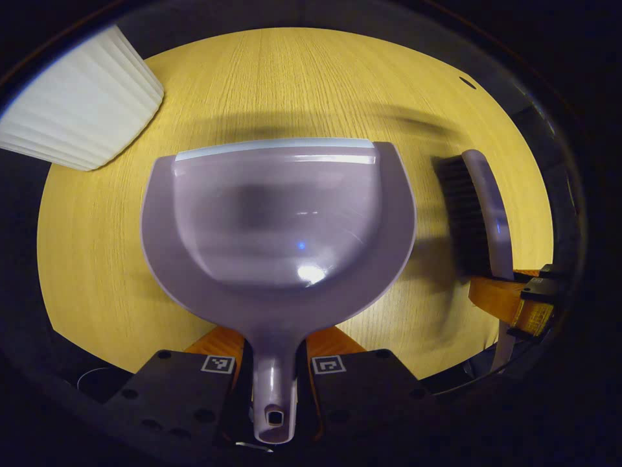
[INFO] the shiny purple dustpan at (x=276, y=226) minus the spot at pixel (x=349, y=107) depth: -3.4 cm
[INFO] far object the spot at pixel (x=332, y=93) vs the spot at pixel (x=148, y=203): the spot at pixel (x=332, y=93)
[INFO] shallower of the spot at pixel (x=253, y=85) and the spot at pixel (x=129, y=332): the spot at pixel (x=129, y=332)
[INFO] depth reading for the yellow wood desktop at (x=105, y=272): 13.9 cm
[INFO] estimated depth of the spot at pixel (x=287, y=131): 17.4 cm
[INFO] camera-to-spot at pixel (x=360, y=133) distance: 18.2 cm
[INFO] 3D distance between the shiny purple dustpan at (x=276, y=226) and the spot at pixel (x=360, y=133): 13.5 cm
